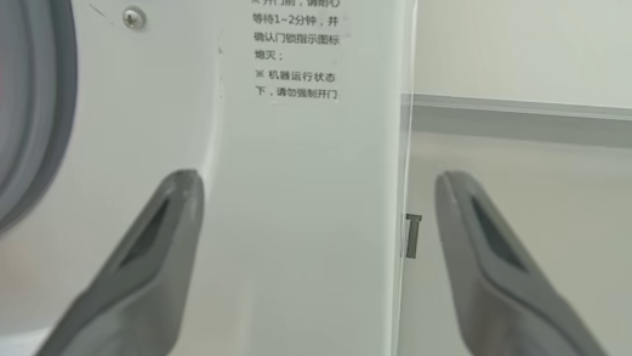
Distance of the point at (49, 129) from camera < 10 centimeters?
no
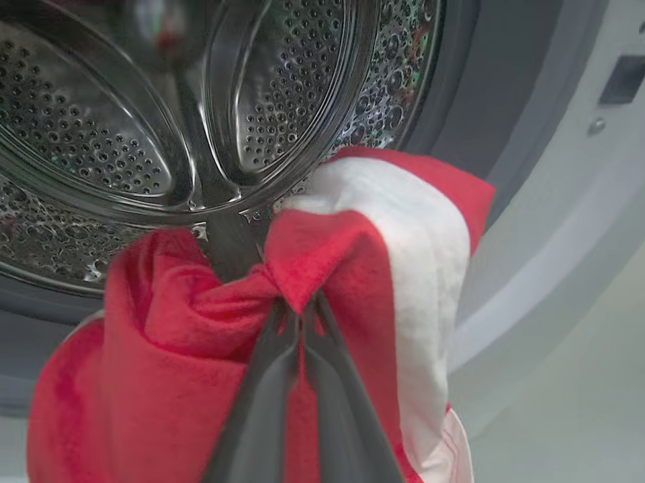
Distance of the point at (555, 123) from camera < 8.7 centimeters?
no
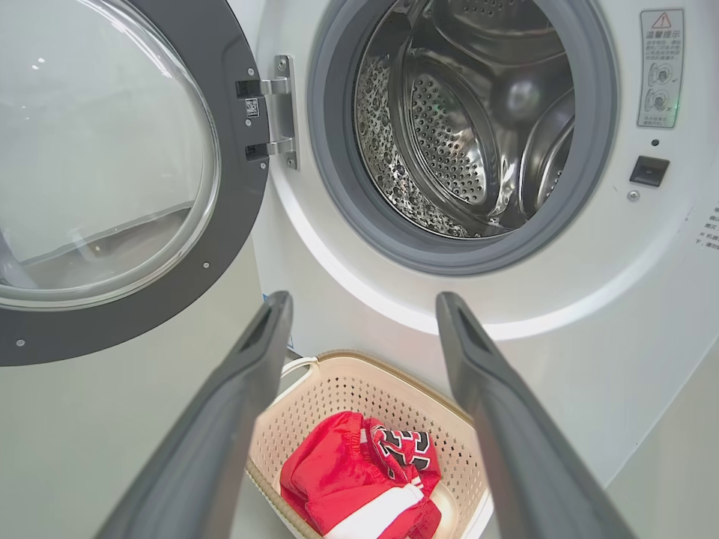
Distance of the point at (621, 54) from camera < 60 centimeters?
yes
